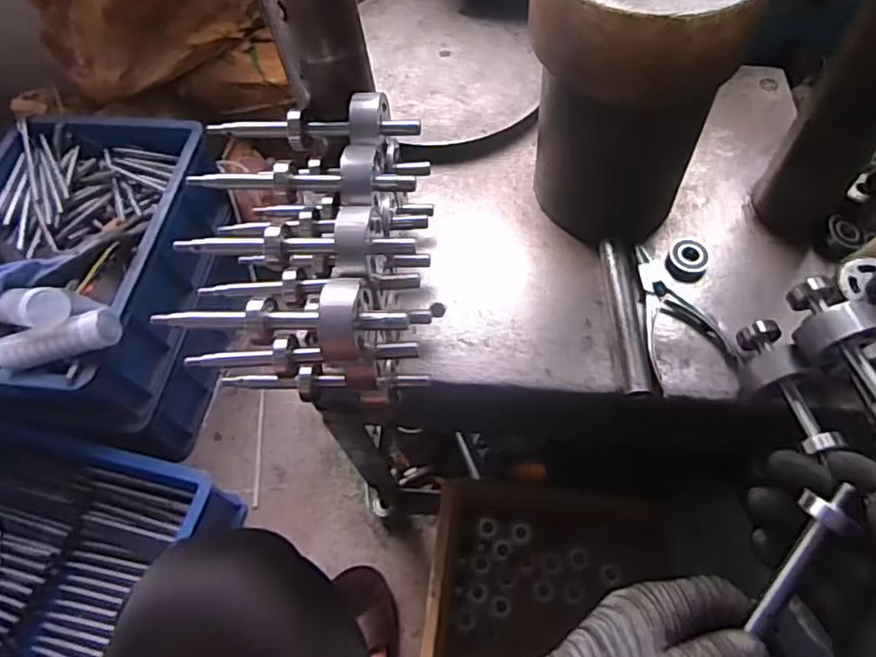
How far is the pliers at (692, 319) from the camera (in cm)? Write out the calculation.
Edge pixels: (642, 247), (661, 387)
Real size parallel to the image plane ≈ 11.5 cm
Size in pixels = √((661 - 642)² + (387 - 247)²) = 141 px
Focal length ≈ 620 px
Depth = focal length × real size / size in pixels = 620 × 11.5 / 141 = 50.6 cm
